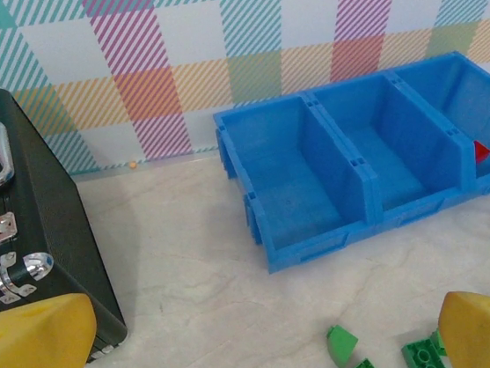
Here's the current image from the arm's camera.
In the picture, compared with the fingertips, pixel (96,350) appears lower.
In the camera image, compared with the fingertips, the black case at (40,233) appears higher.
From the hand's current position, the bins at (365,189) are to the right.
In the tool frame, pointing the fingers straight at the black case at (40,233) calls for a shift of 0.19 m left and 0.09 m down.
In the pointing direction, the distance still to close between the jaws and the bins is 0.32 m.
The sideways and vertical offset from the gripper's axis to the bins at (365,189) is 0.13 m right and 0.13 m down.
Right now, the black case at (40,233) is 0.27 m from the gripper tips.
